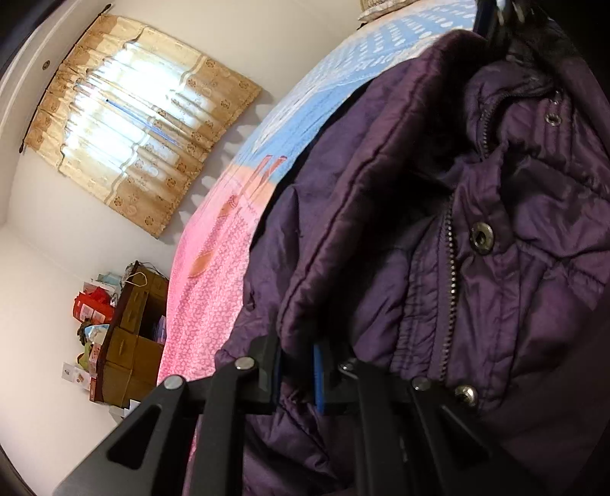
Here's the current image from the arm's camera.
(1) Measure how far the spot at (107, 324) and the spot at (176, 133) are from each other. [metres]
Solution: 1.574 m
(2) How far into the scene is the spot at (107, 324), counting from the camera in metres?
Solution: 1.336 m
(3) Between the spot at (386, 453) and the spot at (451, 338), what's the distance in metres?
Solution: 0.054 m
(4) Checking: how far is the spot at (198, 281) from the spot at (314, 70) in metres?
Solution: 1.077 m
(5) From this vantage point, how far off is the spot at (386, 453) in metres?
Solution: 0.039 m
